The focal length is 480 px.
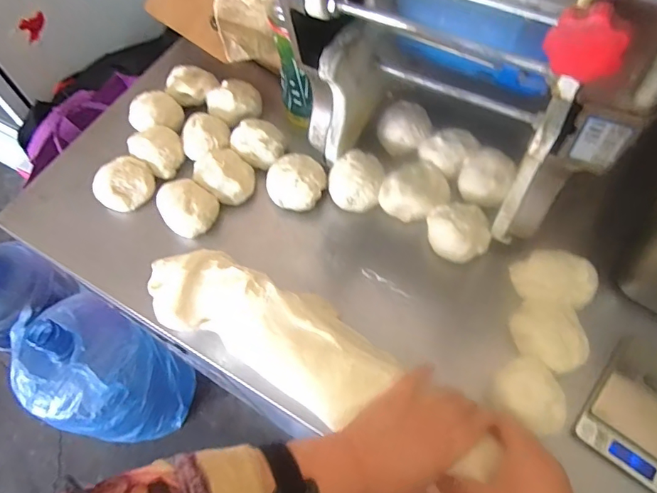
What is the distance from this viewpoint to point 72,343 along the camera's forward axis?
0.931 metres

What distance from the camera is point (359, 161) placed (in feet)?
1.942

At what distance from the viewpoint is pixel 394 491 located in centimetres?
38.2

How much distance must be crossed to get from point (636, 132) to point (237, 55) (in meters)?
0.457

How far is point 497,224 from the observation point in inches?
20.83

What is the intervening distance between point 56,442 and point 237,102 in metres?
1.090

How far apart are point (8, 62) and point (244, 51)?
2.807 ft

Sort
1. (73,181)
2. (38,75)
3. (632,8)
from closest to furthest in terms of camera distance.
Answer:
(632,8) → (73,181) → (38,75)

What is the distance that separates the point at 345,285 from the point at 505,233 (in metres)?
0.388

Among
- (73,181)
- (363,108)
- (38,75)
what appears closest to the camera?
(363,108)

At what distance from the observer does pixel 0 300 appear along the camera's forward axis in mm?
1076

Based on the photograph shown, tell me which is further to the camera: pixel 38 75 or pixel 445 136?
pixel 38 75

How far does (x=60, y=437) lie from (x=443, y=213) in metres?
1.203

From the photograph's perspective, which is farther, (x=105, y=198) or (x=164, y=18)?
(x=164, y=18)

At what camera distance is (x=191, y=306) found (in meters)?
0.521

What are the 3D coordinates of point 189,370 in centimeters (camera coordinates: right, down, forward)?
(-35.9, 32.0, 124.2)

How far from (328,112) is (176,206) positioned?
21.2 cm

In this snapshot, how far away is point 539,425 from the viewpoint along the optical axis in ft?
1.434

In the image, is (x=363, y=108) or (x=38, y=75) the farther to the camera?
(x=38, y=75)

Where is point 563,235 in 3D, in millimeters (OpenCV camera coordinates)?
(332, -16, 685)

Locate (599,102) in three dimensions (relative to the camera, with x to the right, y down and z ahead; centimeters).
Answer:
(18.8, -10.0, 33.8)

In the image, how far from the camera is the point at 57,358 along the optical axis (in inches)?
36.69

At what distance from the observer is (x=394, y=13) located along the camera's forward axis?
53.6 cm
